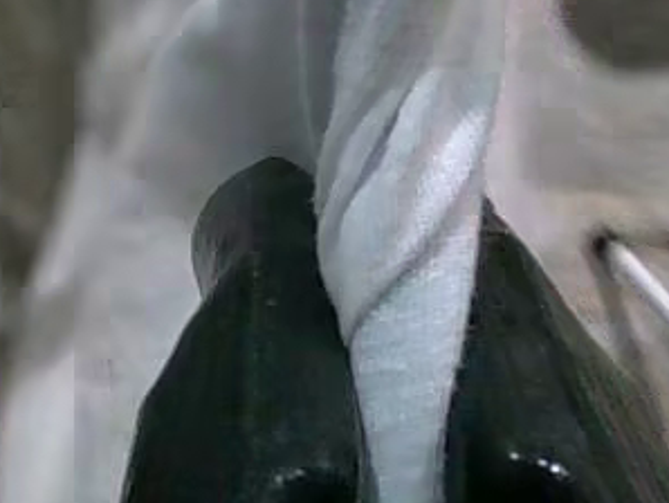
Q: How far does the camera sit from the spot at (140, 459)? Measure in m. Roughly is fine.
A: 0.06 m
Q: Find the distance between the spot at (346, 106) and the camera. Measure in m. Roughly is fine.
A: 0.06 m
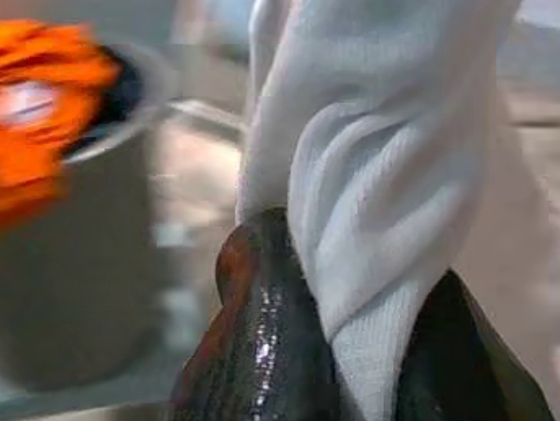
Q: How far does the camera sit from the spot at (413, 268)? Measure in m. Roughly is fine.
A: 0.06 m
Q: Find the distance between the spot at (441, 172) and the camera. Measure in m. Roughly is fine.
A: 0.07 m
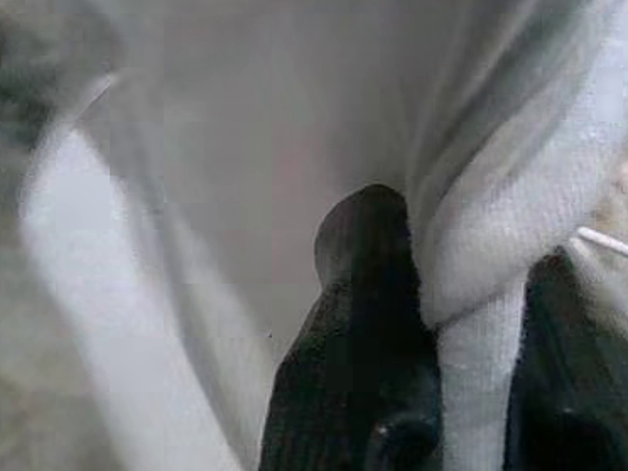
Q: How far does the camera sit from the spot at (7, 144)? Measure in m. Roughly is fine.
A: 0.75 m
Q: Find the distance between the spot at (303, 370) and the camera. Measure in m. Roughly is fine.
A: 0.06 m
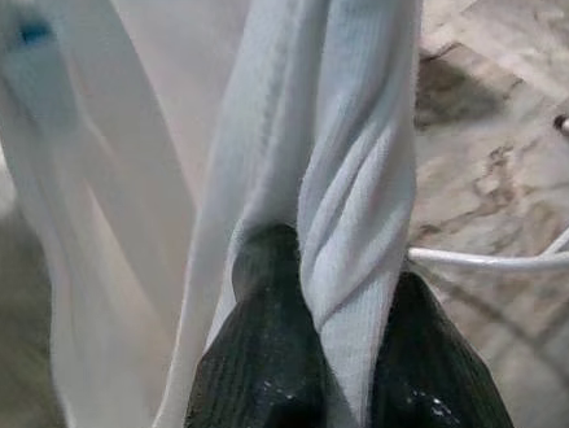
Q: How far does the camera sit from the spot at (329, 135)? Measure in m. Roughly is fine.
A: 0.06 m
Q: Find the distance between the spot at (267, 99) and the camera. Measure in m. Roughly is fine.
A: 0.07 m
